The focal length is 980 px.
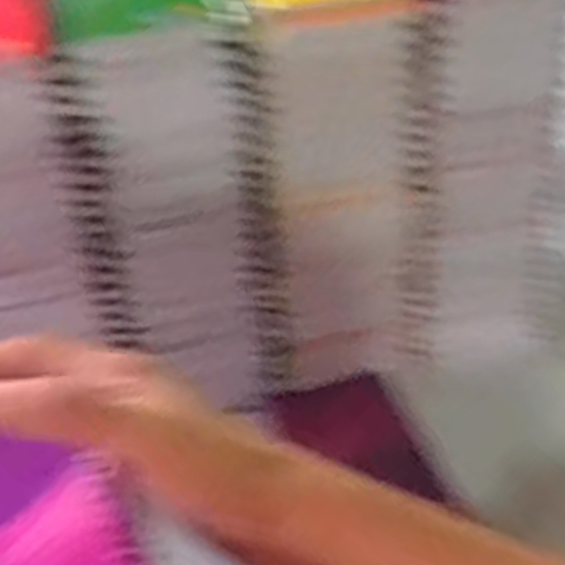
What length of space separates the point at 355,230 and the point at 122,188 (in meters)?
0.145

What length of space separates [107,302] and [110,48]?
0.162m

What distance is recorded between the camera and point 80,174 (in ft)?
1.762

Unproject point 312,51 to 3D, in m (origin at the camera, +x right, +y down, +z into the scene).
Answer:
(0.016, -0.124, 0.519)

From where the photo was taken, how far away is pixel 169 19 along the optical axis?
499 mm

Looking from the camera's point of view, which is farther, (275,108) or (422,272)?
(422,272)

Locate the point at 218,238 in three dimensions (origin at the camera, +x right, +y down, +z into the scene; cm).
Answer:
(-3.8, -2.6, 58.1)

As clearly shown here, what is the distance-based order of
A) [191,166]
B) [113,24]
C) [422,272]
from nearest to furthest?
[113,24]
[191,166]
[422,272]

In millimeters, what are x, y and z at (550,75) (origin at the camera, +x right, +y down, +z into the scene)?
(155, -120, 562)

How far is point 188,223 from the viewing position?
57.0 cm

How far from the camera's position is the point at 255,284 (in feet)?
1.982

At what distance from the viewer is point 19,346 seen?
359 millimetres

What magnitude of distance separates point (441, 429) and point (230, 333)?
14.3 centimetres

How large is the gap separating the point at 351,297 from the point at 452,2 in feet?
0.655

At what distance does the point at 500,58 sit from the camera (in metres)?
0.548

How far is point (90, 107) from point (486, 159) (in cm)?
23.9

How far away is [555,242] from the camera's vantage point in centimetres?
63.4

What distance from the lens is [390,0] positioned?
0.507m

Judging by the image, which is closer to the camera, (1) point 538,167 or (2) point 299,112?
(2) point 299,112

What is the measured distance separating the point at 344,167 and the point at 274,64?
0.083 meters

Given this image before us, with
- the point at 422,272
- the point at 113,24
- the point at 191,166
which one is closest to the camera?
the point at 113,24

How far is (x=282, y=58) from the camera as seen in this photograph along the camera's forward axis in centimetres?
51.5
